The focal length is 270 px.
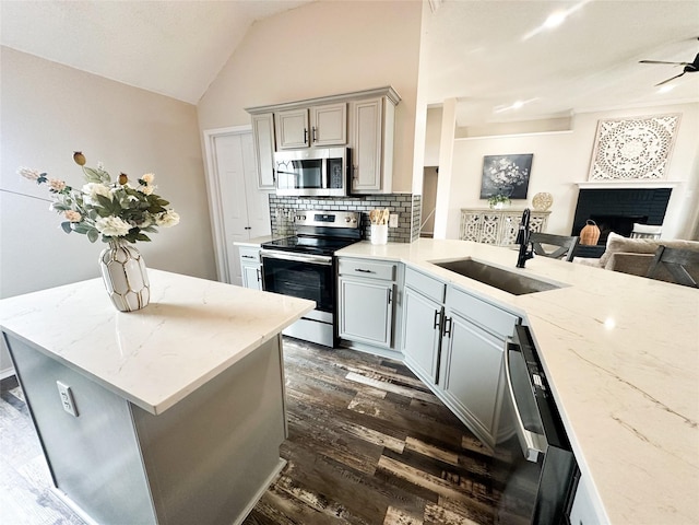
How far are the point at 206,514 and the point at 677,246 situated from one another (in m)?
4.41

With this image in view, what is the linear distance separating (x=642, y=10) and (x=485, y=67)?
1.40 meters

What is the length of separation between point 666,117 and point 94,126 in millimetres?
8396

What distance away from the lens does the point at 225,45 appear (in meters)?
2.93

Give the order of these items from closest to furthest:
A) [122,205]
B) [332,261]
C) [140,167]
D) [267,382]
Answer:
[122,205], [267,382], [332,261], [140,167]

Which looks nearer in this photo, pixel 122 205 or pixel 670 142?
pixel 122 205

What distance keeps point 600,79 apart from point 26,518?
272 inches

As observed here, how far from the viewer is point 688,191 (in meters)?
4.89

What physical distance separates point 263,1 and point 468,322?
3336 mm

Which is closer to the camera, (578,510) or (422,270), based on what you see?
(578,510)

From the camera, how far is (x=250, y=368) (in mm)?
1162

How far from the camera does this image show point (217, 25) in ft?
8.87

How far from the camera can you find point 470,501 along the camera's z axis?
1.29 m

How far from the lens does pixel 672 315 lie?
43.0 inches

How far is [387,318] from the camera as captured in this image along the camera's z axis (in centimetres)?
226

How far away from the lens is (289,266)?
2498 millimetres

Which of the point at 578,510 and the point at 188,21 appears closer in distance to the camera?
the point at 578,510

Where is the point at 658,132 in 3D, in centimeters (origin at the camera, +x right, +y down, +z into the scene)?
(553, -232, 490)

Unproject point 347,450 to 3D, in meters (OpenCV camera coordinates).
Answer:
(-0.01, 1.07, 1.56)

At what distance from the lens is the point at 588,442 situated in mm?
539

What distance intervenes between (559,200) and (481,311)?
19.1ft

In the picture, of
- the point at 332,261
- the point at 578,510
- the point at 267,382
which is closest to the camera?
the point at 578,510

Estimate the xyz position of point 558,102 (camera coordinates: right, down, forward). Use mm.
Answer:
(3773, -2886, 4926)
